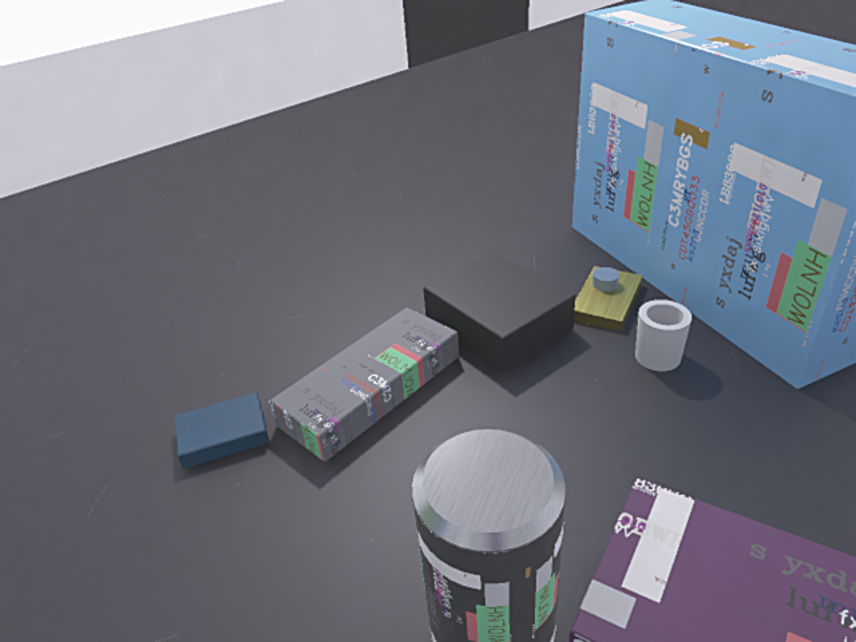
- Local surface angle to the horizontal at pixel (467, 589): 90°
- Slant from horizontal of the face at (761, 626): 0°
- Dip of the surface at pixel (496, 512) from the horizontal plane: 0°
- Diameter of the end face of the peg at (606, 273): 2.0 centimetres
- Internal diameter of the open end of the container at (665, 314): 2.4 centimetres
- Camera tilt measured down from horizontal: 37°
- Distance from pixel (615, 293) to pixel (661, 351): 8.2 centimetres
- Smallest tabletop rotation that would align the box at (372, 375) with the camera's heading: 46°
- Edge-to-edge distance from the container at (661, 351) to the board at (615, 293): 2.0 centimetres
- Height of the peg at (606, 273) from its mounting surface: 1.0 centimetres
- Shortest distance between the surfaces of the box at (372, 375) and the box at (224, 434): 0.6 centimetres
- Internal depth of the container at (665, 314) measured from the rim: 3.4 centimetres
